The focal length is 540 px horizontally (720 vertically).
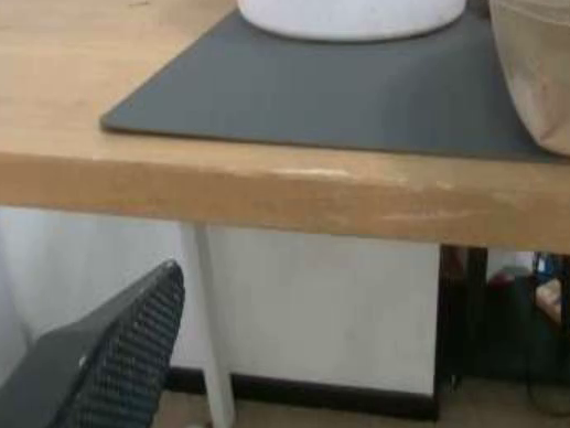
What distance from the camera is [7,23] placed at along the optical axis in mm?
490

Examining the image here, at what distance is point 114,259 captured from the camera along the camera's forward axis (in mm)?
1165

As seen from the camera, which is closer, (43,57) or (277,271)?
(43,57)

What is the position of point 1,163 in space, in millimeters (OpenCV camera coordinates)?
(-143, -19, 294)

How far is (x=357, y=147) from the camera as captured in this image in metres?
0.258

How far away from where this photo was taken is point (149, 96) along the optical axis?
1.081 ft

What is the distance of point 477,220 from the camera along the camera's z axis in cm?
22.5

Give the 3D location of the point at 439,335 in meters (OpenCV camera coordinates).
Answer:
(0.340, 0.200, 1.141)

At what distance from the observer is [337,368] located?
115.0 cm

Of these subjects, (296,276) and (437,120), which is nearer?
(437,120)

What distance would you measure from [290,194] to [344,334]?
89.9 cm

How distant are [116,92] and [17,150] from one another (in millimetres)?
72

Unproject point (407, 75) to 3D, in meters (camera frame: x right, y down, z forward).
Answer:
(0.077, -0.065, 0.328)

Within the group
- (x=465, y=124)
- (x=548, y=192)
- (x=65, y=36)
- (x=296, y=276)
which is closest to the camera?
(x=548, y=192)

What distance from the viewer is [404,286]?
1045mm

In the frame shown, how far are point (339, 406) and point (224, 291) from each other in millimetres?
311

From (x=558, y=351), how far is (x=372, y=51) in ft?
3.267

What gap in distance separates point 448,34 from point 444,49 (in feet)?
0.105

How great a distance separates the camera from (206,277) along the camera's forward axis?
3.649 ft

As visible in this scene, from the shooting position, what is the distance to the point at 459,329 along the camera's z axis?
3.987 ft

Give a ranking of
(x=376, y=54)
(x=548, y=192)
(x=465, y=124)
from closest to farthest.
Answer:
1. (x=548, y=192)
2. (x=465, y=124)
3. (x=376, y=54)

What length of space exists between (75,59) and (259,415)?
0.887 meters

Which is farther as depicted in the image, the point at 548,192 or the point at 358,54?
the point at 358,54
